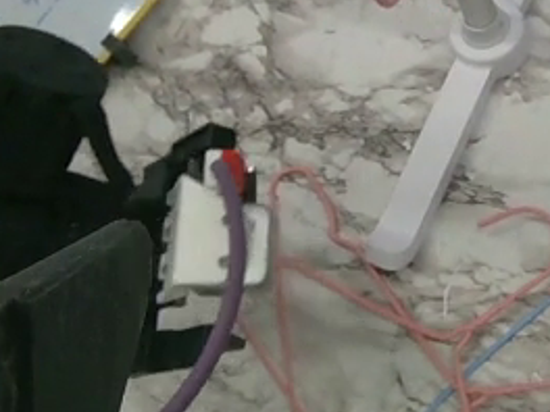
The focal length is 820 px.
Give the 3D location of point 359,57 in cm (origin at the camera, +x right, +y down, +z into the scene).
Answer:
(6.7, -11.7, 64.1)

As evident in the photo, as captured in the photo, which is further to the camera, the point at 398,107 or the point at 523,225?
the point at 398,107

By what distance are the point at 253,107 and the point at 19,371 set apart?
0.568m

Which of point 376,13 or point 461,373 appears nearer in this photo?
point 461,373

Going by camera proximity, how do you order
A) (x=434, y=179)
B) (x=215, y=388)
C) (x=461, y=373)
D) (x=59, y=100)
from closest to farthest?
(x=59, y=100)
(x=461, y=373)
(x=434, y=179)
(x=215, y=388)

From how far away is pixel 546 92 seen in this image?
562 mm

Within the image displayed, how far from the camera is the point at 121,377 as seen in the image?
144 mm

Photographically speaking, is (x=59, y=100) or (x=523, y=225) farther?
(x=523, y=225)

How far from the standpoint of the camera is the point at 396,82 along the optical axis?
618mm

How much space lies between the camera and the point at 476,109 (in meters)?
0.565

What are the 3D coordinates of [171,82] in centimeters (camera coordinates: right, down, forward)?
(-8.5, -10.6, 71.3)

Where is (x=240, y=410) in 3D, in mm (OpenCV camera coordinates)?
(-21, 139, 586)

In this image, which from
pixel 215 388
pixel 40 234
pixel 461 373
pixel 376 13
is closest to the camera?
pixel 40 234

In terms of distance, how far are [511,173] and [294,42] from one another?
0.220m

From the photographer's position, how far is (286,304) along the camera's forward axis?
0.597 m

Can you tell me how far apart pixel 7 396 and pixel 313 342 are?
481 mm

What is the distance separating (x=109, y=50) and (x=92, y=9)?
0.131 ft

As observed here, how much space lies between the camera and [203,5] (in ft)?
2.391

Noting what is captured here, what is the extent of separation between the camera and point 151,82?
2.369 feet

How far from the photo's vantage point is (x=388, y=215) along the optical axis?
1.882 ft

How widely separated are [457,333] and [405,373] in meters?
0.043

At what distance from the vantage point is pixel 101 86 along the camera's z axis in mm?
401

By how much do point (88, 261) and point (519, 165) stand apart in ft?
1.536
